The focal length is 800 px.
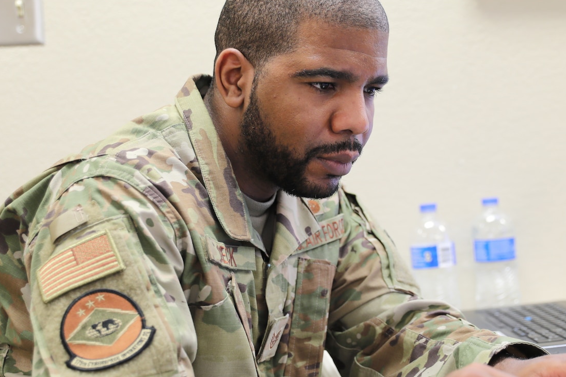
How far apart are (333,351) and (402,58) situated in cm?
77

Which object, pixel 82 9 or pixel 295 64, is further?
pixel 82 9

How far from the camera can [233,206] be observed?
1041mm

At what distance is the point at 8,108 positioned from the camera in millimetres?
1762

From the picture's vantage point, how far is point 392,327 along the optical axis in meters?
1.16

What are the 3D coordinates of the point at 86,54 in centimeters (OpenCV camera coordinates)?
(-42, -29, 176)

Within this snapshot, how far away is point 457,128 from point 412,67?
0.17 meters

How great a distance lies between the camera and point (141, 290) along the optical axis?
78cm

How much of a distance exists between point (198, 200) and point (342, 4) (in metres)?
0.32

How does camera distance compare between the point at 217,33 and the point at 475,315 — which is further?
the point at 475,315

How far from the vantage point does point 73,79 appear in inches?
69.5

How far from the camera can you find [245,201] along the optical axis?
1.12 m

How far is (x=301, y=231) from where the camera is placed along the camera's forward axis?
3.77 feet

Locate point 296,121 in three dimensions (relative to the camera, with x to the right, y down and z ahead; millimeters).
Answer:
(18, -87, 1050)

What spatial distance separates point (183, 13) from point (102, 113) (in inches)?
10.9

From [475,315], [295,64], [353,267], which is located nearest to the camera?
[295,64]

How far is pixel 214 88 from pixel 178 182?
22cm

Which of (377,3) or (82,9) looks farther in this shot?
(82,9)

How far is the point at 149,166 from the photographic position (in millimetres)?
964

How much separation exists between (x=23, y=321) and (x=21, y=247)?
0.29 feet

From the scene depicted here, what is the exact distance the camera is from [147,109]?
176cm

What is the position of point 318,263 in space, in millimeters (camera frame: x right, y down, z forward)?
(52, 109, 1162)

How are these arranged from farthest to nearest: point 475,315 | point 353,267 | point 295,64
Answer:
1. point 475,315
2. point 353,267
3. point 295,64
